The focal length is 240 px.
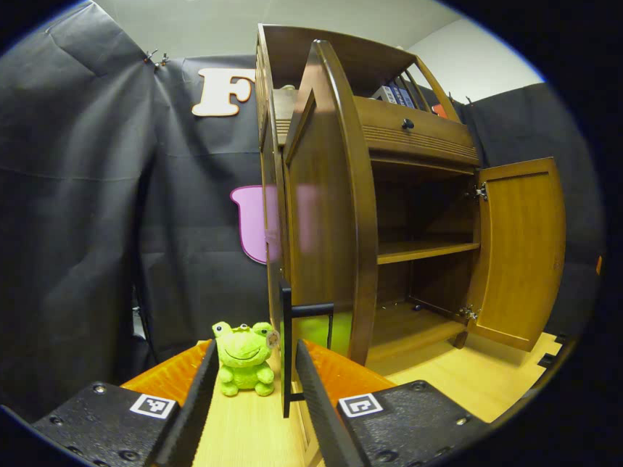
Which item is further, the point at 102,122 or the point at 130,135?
the point at 130,135

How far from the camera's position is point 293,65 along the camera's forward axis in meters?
0.612

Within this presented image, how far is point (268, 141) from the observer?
0.402 m

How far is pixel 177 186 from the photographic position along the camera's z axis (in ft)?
1.964

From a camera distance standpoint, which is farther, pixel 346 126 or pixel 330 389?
pixel 346 126

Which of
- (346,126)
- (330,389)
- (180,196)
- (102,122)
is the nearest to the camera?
(330,389)

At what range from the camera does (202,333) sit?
24.67 inches

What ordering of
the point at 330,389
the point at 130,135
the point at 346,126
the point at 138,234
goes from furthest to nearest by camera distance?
the point at 138,234, the point at 130,135, the point at 346,126, the point at 330,389

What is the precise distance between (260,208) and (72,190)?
513 millimetres

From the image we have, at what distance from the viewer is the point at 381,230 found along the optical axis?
790mm

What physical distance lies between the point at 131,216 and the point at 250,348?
1.401 feet

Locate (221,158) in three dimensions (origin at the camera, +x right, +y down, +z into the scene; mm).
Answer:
(-268, -270, 646)

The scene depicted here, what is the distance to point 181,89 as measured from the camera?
0.593 m

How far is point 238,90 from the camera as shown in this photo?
66.6cm

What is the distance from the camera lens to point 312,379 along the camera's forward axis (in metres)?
0.090

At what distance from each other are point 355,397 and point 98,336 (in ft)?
1.634

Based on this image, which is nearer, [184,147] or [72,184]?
[72,184]

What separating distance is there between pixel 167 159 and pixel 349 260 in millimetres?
686

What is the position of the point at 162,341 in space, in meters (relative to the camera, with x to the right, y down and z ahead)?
(-0.427, 0.376, 0.520)

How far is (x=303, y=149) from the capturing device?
0.254 m

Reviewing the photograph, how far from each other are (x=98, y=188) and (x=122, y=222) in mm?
106

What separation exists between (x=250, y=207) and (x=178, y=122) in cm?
41.9

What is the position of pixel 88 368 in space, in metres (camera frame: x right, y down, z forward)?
(-0.403, 0.305, 0.209)
